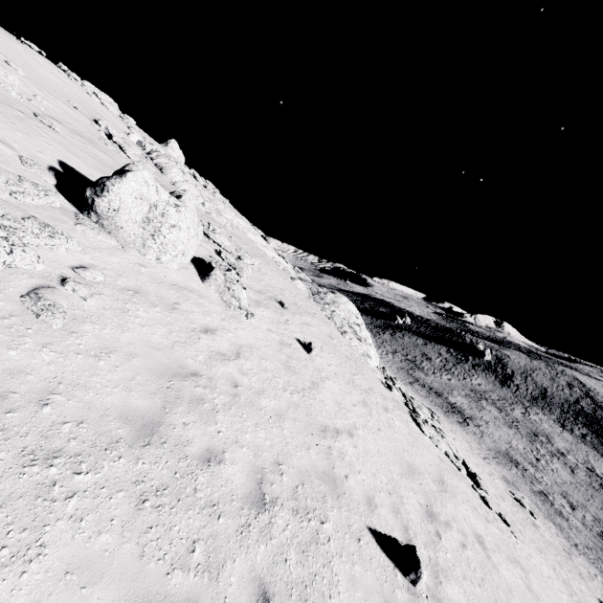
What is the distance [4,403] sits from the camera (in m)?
3.97

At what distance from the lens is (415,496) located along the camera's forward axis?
9.05m

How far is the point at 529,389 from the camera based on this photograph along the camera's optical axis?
224 ft

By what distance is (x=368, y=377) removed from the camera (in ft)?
55.6

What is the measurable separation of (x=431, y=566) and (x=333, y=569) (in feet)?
10.7

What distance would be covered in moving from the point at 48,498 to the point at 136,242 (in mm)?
7605

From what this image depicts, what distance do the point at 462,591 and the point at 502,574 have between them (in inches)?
130

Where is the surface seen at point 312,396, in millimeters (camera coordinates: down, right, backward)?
(3089, 353, -9924)

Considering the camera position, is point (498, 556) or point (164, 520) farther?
point (498, 556)

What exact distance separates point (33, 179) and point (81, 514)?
9.39m

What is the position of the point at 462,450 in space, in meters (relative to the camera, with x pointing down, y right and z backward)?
(13.42, 14.51, -27.71)

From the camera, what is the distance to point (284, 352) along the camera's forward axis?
37.3ft

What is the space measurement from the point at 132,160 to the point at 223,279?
12.4 metres

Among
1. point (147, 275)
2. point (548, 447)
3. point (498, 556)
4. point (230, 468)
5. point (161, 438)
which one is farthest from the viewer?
point (548, 447)

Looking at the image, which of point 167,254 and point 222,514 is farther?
point 167,254

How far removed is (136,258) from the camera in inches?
368

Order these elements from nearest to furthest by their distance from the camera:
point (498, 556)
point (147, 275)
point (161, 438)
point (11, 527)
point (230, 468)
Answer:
point (11, 527)
point (161, 438)
point (230, 468)
point (147, 275)
point (498, 556)

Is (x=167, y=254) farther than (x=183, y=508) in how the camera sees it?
Yes

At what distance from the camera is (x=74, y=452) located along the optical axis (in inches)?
160

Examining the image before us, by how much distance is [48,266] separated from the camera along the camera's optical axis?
647 cm

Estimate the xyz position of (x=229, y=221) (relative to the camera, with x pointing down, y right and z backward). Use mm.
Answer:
(-6592, -5983, -25274)

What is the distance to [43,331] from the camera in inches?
204

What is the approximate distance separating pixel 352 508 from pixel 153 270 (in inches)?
333
